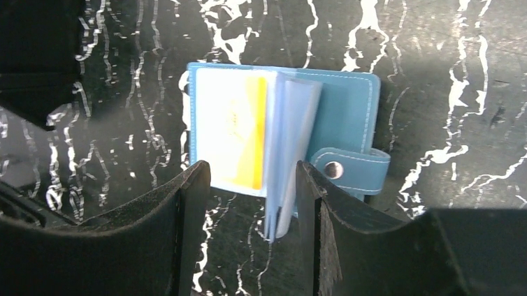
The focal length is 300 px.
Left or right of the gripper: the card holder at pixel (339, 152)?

right

